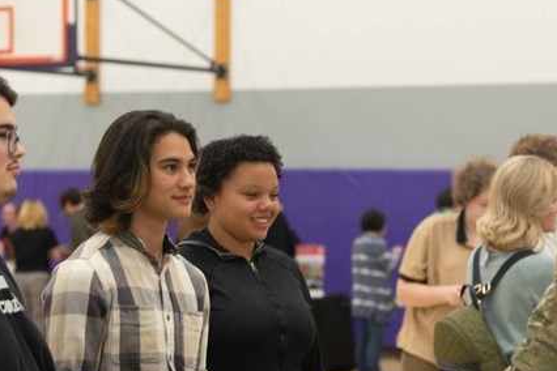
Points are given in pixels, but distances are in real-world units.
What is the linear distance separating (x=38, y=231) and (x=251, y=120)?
10.8 feet

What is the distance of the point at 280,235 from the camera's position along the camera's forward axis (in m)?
10.8

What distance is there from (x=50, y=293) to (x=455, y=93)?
11969mm

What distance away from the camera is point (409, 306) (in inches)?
245

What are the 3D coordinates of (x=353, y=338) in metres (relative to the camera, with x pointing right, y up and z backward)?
(0.78, -1.60, -14.40)

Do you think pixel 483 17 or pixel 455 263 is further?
pixel 483 17

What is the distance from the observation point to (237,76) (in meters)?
16.1

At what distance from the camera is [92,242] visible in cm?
334

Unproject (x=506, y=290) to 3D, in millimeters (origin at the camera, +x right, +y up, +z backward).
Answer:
(773, -357, -4683)

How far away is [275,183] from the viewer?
389 cm

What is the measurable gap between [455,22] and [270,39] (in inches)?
89.0

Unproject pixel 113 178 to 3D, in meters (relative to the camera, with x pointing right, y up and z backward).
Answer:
(-0.40, 0.02, -3.36)

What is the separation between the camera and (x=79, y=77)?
17110mm

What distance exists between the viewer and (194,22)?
16302mm

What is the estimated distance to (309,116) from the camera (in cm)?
1569

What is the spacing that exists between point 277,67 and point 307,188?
1.49m

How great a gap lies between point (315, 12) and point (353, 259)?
11.6 ft

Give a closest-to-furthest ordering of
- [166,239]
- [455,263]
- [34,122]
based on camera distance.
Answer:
[166,239] → [455,263] → [34,122]

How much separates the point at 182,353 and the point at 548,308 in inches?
39.3

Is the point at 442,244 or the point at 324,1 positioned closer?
the point at 442,244

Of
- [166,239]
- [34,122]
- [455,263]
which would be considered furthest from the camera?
[34,122]

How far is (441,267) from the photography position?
20.2 ft
